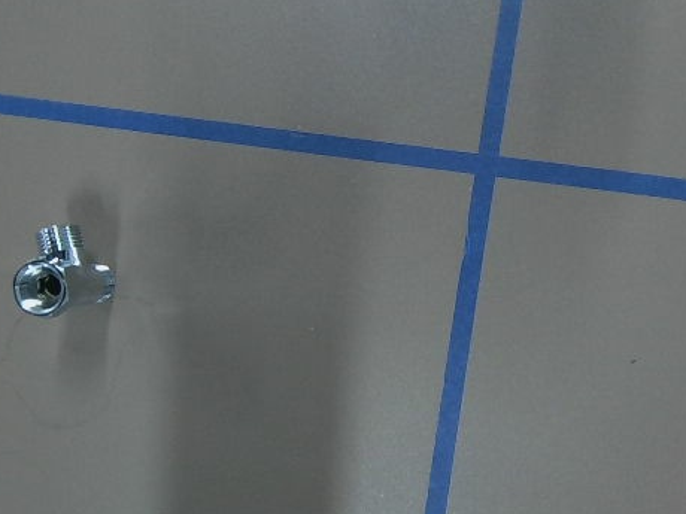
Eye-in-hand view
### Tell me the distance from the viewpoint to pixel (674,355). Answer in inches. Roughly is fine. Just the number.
13

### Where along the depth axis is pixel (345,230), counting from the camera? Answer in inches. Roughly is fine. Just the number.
14

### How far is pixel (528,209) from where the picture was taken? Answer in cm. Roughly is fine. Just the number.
34

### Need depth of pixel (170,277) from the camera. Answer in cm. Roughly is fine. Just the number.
35

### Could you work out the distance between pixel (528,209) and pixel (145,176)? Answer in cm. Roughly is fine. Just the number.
19

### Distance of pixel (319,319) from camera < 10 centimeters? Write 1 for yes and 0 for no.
0

